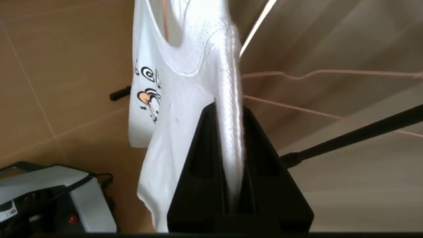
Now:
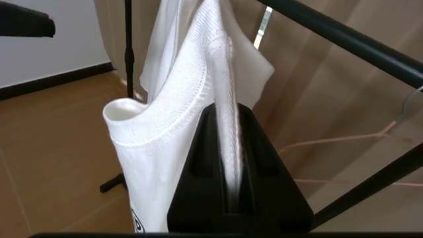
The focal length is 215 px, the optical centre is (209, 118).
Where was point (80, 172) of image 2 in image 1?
[90, 77]
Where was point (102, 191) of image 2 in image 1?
[111, 99]
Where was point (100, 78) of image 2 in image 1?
out of view
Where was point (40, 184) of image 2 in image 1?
[53, 83]
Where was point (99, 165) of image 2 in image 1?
[109, 73]
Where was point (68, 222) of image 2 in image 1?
[80, 121]
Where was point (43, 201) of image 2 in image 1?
[57, 99]
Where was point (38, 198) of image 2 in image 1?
[52, 95]
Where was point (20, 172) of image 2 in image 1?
[32, 67]
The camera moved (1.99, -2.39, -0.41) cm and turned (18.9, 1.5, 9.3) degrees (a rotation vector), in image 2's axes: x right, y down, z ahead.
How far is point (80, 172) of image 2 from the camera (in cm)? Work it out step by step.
Match in image 1: (90, 77)
Lens distortion: small
Without the rotation = (90, 77) rotated by (-18.9, -1.5, -9.3) degrees = (82, 169)
Disparity in y = 169 - 172 = -3 px, too small to triangulate
Depth by eye ≈ 118.5 cm
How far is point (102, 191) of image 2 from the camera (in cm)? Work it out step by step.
Match in image 1: (111, 99)
Lens distortion: small
Without the rotation = (111, 99) rotated by (-18.9, -1.5, -9.3) degrees = (104, 189)
Disparity in x = 104 - 102 = 2 px, too small to triangulate
Depth by eye ≈ 113.9 cm
